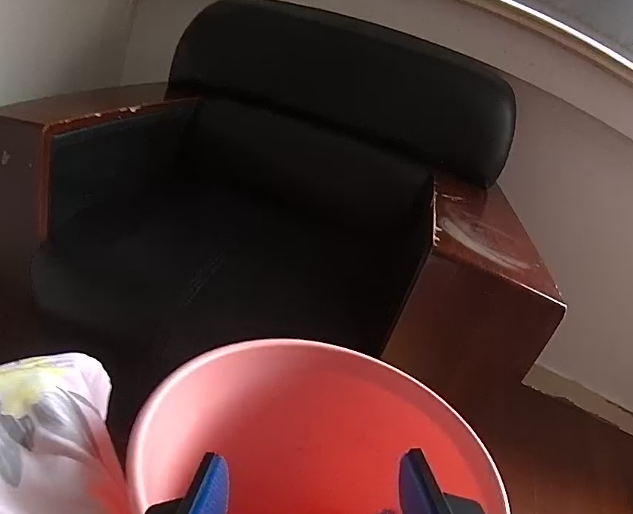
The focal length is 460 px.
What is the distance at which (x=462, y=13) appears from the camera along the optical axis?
978mm

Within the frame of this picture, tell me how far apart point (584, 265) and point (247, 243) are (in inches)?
36.35

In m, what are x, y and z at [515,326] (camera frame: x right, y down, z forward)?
(0.229, 0.073, 0.493)

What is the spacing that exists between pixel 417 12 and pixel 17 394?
3.704 feet

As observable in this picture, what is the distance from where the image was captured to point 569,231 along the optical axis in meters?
1.117

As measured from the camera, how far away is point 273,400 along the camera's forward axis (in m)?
0.322

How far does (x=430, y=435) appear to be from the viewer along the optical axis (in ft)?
0.999

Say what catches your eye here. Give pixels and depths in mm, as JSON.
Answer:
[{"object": "armchair", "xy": [291, 177], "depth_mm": 967}, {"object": "bucket", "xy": [320, 431], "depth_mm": 341}]

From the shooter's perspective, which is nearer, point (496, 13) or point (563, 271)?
point (496, 13)

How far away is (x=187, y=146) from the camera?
0.993 metres

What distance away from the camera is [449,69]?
3.130 feet

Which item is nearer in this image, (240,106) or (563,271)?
(240,106)

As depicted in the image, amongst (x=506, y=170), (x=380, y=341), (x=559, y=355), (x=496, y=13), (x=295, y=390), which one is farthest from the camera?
(x=559, y=355)

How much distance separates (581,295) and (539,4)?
809 millimetres

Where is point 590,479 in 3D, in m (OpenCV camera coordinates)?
(0.773, 0.578, 1.003)

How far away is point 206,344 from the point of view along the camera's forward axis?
56.8 centimetres

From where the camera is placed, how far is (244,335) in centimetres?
58.7

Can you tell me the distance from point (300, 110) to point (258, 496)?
0.826 meters
